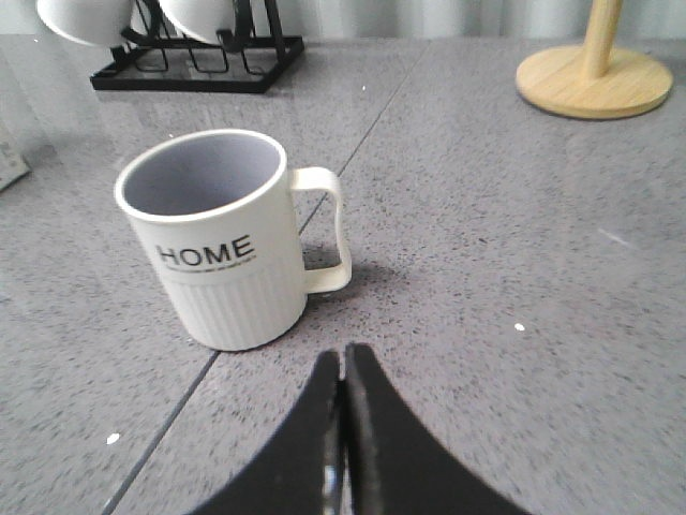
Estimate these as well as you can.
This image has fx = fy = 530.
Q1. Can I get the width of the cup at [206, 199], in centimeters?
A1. around 10.0 cm

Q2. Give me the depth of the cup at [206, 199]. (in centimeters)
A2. around 29.7 cm

